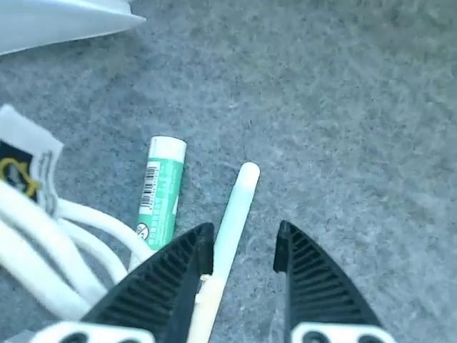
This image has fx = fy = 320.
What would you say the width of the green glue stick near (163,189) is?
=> 1.9 cm
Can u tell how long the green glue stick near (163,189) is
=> 5.8 cm
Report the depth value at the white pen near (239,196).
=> 17.2 cm
